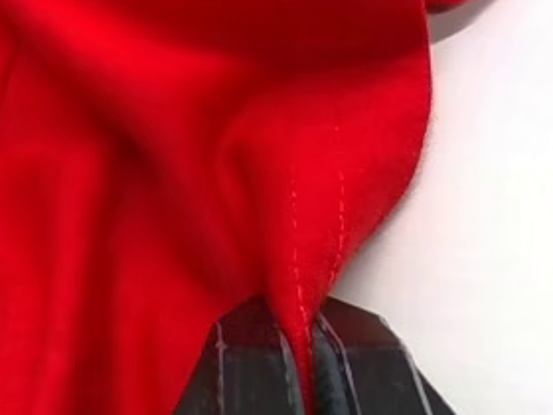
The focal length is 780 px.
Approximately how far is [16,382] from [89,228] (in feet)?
0.072

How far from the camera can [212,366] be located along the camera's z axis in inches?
2.85

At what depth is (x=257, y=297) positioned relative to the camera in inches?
3.62

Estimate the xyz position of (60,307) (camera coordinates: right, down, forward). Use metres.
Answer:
(-0.027, 0.013, 0.095)

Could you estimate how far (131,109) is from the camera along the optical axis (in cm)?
9.8

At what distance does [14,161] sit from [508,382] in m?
0.071

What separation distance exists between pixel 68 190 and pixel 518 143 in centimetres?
6.1

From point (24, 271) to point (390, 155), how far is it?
50mm

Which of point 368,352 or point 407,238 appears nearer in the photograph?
point 368,352

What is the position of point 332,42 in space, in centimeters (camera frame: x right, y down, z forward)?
(0.7, -2.1, 10.1)

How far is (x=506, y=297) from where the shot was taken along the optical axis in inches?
3.91

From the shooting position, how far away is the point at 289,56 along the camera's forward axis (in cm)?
10.2

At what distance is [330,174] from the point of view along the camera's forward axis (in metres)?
0.096

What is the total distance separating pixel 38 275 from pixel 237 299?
0.028 metres

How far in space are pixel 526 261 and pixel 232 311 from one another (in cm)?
3.9

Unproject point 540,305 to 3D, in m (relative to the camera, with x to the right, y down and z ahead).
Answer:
(0.032, 0.012, 0.098)

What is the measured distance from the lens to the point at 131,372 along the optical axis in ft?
0.314

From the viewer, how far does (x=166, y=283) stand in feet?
0.329

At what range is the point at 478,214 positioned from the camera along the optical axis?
0.342 feet
